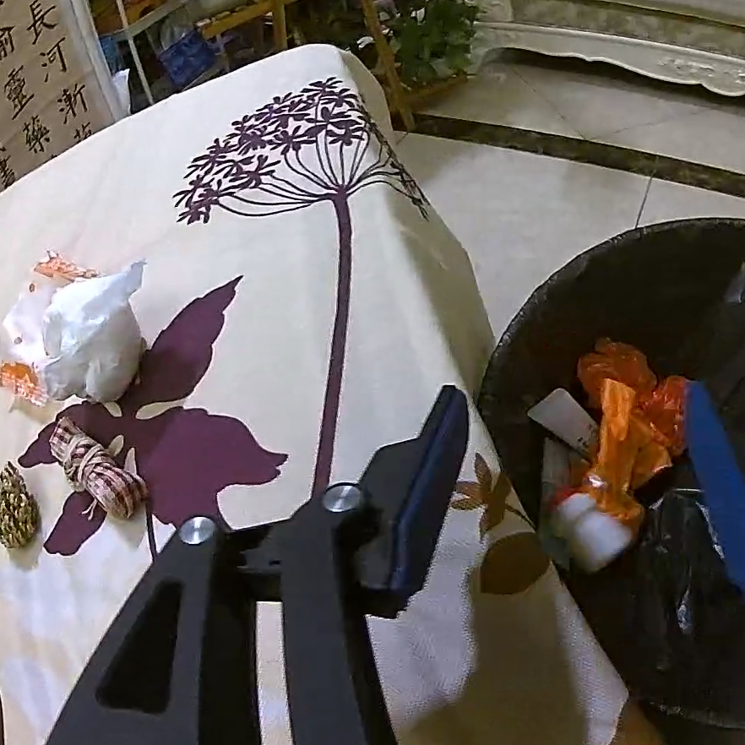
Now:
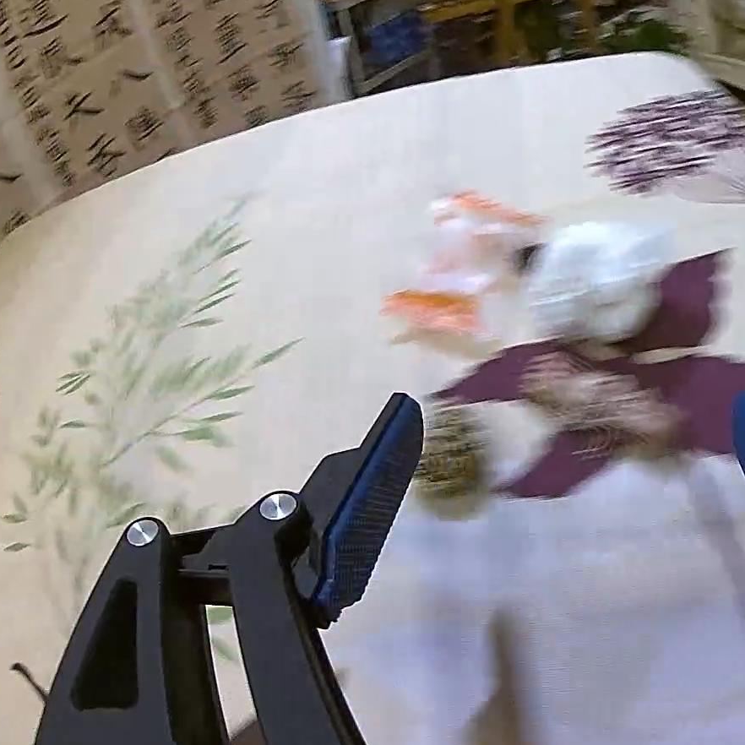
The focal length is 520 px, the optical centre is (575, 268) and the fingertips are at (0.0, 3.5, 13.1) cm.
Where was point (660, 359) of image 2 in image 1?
[153, 414]
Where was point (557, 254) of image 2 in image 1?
[46, 320]
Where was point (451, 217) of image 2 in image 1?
[35, 286]
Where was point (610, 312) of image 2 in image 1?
[87, 372]
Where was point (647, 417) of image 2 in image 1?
[101, 482]
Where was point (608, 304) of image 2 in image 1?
[83, 365]
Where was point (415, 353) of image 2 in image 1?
[18, 420]
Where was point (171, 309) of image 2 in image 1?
out of view
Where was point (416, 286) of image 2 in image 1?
[7, 359]
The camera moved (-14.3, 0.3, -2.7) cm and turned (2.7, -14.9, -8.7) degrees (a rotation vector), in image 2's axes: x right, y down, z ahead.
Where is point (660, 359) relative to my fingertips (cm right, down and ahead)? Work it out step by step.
Match in image 1: (153, 414)
Lens distortion: too large to triangulate
Estimated depth ≈ 18.4 cm
Right of the camera = (x - centre x) × depth / focal length = (660 - 575) × 18.4 / 520 = 3.0 cm
Down from the camera = (y - centre y) × depth / focal length = (359 - 268) × 18.4 / 520 = 3.2 cm
From the fingertips = (right, down, depth) - fingertips = (3.0, 3.2, 18.4) - (0.0, 3.5, 13.1) = (3.0, -0.3, 5.3) cm
Is that point where the fingertips would close? no
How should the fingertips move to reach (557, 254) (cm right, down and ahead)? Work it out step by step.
Match in image 1: (46, 320)
Lens distortion: too large to triangulate
Estimated depth ≈ 17.6 cm
Right of the camera = (x - centre x) × depth / focal length = (557 - 575) × 17.6 / 520 = -0.6 cm
Down from the camera = (y - centre y) × depth / focal length = (254 - 268) × 17.6 / 520 = -0.5 cm
From the fingertips = (right, down, depth) - fingertips = (-0.6, -0.5, 17.6) - (0.0, 3.5, 13.1) = (-0.6, -4.0, 4.5) cm
Is that point where the fingertips would close? no
